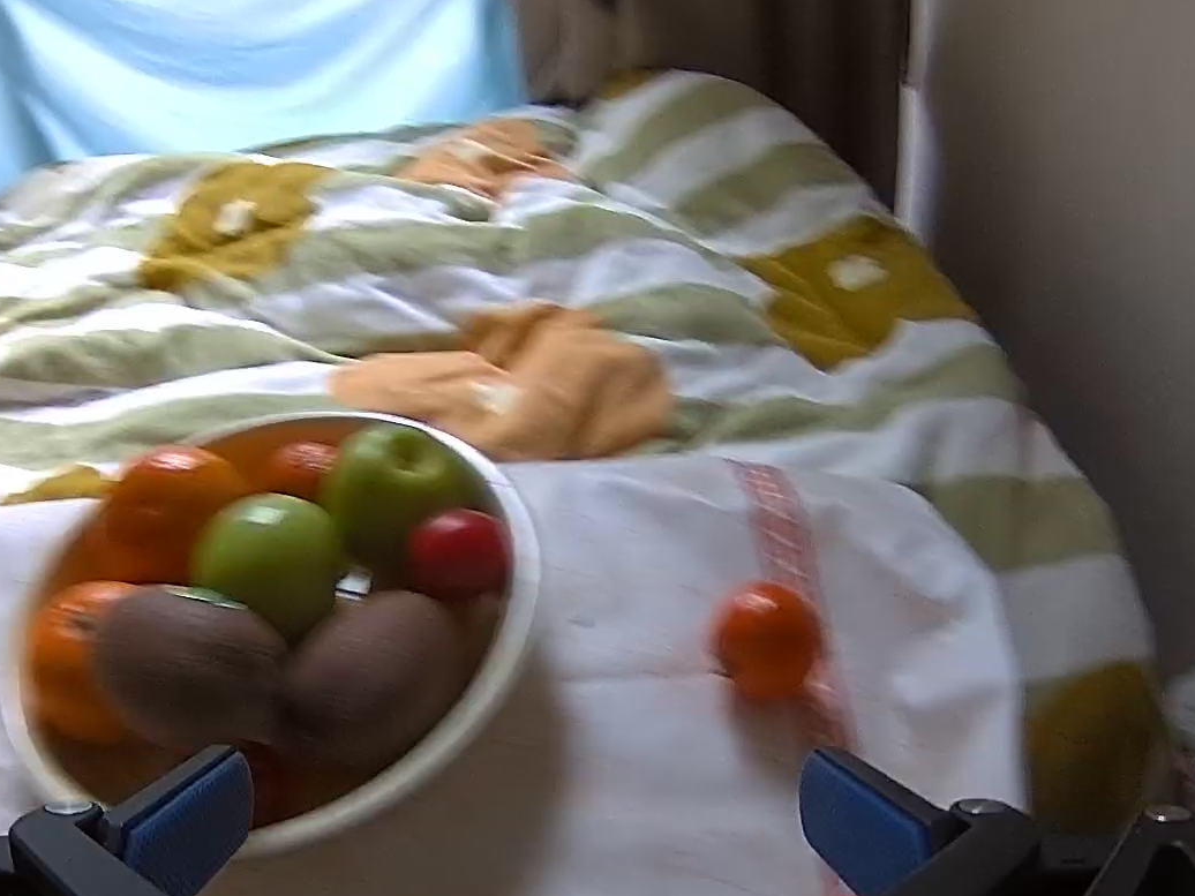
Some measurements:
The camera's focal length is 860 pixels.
If you traced a finger across the picture starting from its right side, would it hit the small red fruit near (458,555) after the small orange near (767,639)? Answer in JSON. Answer: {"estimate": "yes"}
Starting your eye at the small red fruit near (458,555) in the image and moving it to the small orange near (767,639), does your gaze move left or right? Answer in JSON. Answer: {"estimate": "right"}
